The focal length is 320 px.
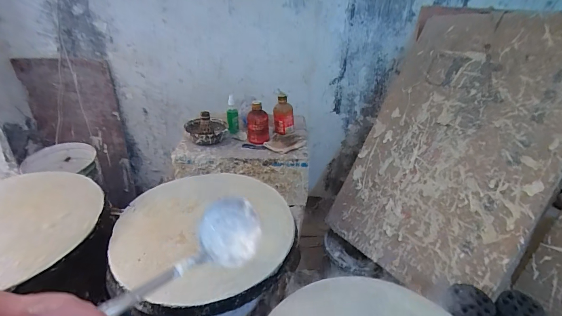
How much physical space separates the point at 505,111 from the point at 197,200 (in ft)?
3.076

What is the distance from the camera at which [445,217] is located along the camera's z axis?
102.2cm

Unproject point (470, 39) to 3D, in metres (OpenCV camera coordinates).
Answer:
(0.661, -0.412, 1.113)

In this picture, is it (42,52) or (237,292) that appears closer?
(237,292)

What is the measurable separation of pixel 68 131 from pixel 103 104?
258 mm

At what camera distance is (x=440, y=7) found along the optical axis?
52.48 inches

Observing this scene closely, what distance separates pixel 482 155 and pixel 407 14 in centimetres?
71.7

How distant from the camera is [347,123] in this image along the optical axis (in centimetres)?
163.8

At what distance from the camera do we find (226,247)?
44.8 cm

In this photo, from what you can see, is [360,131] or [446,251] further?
[360,131]

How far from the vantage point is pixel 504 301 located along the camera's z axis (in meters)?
0.758

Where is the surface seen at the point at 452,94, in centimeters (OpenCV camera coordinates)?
(59.8, -22.1, 111.6)

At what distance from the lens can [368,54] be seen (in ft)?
4.769

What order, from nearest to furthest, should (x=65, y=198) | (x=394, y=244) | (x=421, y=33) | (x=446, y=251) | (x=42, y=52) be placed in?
(x=65, y=198) < (x=446, y=251) < (x=394, y=244) < (x=421, y=33) < (x=42, y=52)

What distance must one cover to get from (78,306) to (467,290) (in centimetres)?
81.2

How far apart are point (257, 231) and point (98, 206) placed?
515mm

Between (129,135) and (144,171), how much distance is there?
0.751 feet

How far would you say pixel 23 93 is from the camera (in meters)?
1.557

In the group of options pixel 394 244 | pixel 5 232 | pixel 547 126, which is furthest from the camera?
pixel 394 244

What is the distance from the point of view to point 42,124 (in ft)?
5.385

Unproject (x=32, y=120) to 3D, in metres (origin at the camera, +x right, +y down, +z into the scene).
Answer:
(-1.261, -0.190, 1.619)

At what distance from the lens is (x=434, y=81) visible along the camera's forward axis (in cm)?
117.7

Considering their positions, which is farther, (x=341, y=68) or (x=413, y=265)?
(x=341, y=68)
